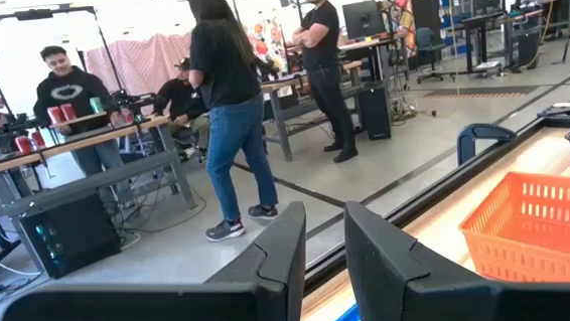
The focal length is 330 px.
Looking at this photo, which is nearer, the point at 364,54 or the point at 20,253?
the point at 20,253

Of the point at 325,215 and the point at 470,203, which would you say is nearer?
the point at 470,203

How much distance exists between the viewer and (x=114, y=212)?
273.8 cm

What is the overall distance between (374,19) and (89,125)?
312.0 cm

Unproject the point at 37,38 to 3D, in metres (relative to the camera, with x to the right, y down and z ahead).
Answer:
(-2.216, -1.094, 2.988)

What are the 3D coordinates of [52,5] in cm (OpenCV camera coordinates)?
(-220.9, -147.8, 316.8)

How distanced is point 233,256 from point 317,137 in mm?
2254

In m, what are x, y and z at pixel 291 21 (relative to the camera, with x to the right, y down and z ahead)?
(0.087, -1.791, 4.195)

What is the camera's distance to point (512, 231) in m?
0.38

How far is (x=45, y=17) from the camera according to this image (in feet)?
9.74

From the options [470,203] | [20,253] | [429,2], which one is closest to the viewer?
[470,203]

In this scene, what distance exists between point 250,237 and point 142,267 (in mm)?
739

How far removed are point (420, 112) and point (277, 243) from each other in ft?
13.98

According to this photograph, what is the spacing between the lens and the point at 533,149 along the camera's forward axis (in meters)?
0.57

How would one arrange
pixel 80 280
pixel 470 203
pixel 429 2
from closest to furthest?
1. pixel 470 203
2. pixel 80 280
3. pixel 429 2

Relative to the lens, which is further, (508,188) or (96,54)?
(96,54)

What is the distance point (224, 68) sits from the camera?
1.67 metres

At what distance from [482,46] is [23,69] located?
553.1 cm

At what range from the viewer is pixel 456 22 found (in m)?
4.32

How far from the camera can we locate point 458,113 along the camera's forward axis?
3.59 m

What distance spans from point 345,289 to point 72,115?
103.59 inches

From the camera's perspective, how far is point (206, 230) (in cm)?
234.7

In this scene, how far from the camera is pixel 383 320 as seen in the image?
7.0 cm
